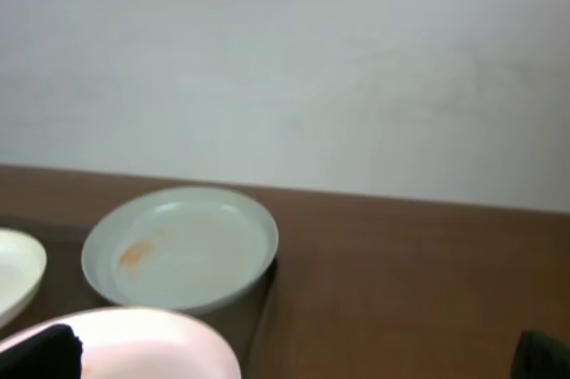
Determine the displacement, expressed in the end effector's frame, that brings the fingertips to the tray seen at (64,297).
In gripper coordinates, the offset from the fingertips to the tray seen at (64,297) is 21.1 cm to the left, 19.4 cm down and 25.7 cm forward.
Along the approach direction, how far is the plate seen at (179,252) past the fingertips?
32.7 cm more.
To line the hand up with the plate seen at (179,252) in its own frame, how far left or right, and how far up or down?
The gripper should go 12.3 cm to the left and 19.1 cm down.
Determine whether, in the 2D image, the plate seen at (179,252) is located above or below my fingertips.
The plate seen at (179,252) appears above the fingertips in the 2D image.
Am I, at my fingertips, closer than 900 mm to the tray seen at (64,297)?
Yes
